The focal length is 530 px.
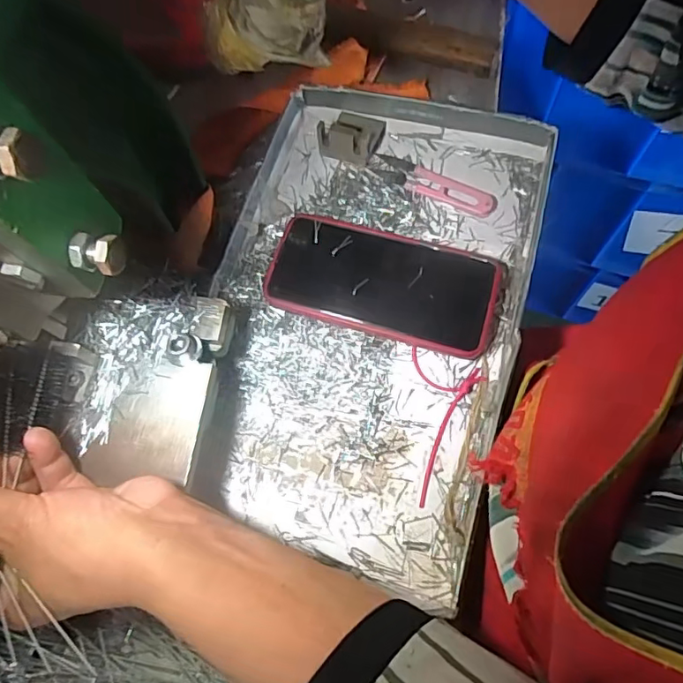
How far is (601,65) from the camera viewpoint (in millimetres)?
304

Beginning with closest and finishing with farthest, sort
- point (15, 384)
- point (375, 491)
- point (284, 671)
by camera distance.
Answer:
point (284, 671) → point (15, 384) → point (375, 491)

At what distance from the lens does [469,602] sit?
1.082 feet

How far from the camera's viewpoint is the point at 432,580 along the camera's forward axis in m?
0.33

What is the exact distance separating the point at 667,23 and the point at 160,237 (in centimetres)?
30.3

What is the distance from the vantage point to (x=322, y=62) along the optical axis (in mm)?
325

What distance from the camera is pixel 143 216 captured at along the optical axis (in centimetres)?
32.4

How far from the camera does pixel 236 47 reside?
12.19 inches

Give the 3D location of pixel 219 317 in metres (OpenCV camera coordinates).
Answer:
(-0.075, -0.015, 0.325)

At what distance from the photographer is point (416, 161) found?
0.43 m

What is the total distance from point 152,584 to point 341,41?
429 mm

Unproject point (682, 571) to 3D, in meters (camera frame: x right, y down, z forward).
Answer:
(0.110, 0.074, 0.171)

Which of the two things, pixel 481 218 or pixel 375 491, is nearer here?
pixel 375 491

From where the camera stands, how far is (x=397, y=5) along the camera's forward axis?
508 millimetres

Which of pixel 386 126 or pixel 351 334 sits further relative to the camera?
pixel 386 126

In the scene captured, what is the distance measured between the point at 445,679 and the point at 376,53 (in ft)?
1.52

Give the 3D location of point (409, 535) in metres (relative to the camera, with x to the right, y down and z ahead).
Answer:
(0.043, 0.122, 0.336)

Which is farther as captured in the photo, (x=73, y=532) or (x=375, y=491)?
(x=375, y=491)

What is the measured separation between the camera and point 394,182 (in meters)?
0.43

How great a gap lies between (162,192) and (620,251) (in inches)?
27.35

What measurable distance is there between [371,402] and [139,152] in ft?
0.75

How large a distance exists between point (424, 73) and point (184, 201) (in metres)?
0.24

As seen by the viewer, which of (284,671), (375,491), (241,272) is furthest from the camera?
(241,272)
